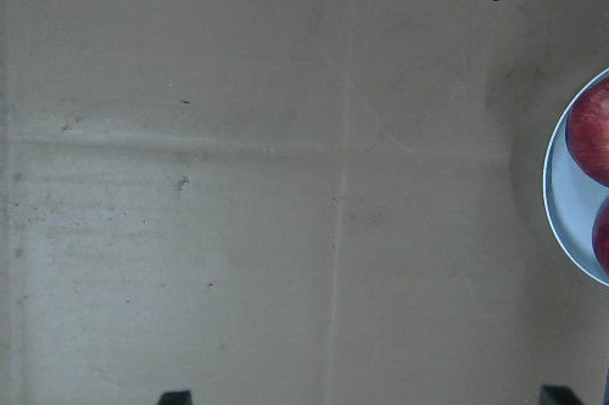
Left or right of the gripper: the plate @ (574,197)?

right

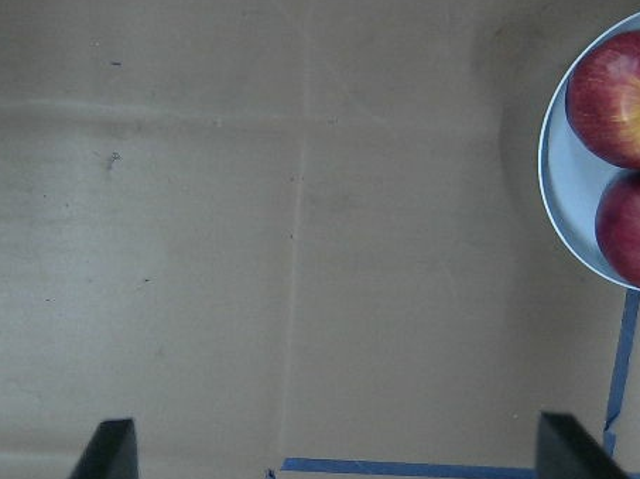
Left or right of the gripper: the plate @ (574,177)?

right

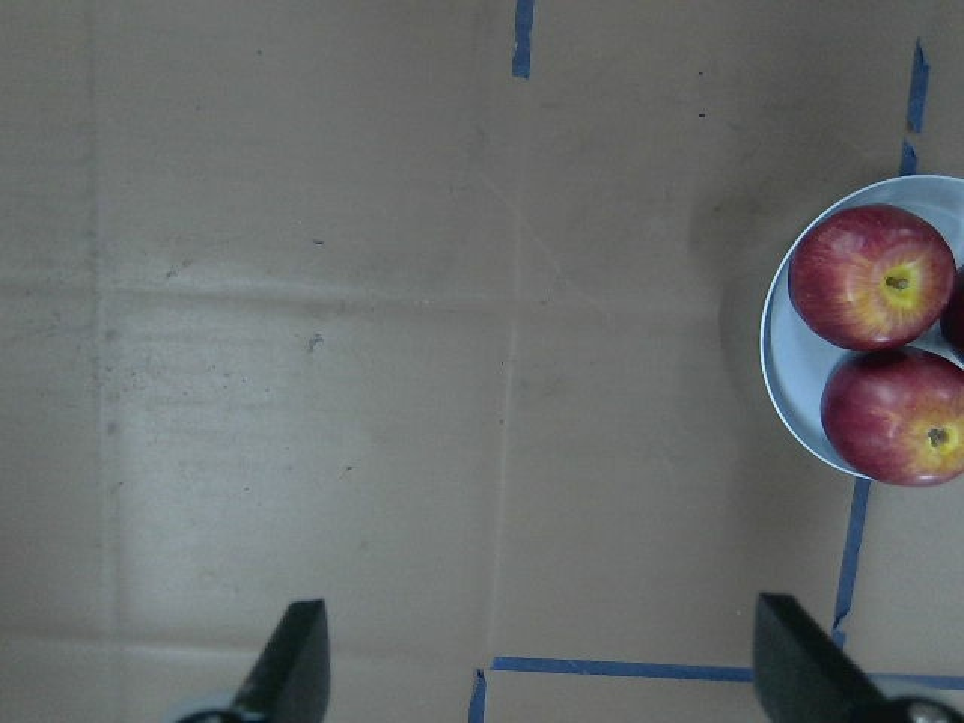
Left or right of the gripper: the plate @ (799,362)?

right

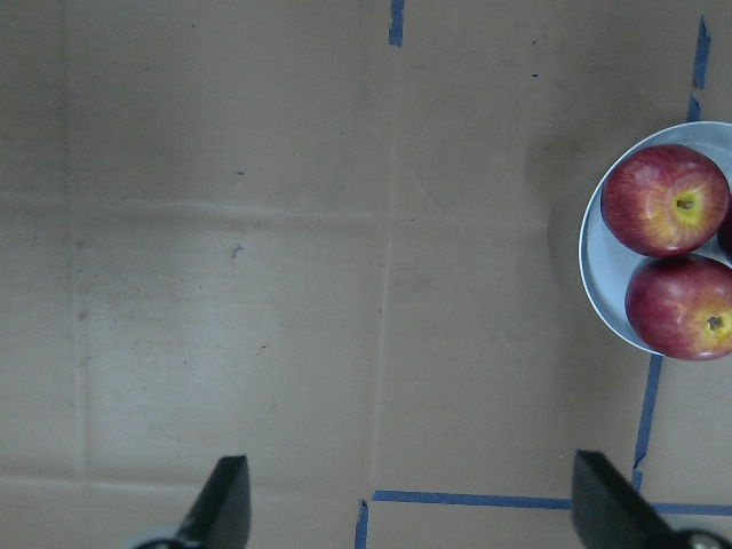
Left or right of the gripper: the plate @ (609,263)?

right

